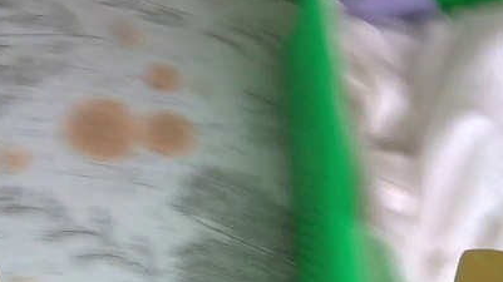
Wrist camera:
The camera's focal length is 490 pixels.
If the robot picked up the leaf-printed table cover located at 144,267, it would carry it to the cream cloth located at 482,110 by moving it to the right in the frame.
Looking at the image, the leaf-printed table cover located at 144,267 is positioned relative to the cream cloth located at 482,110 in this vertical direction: down.
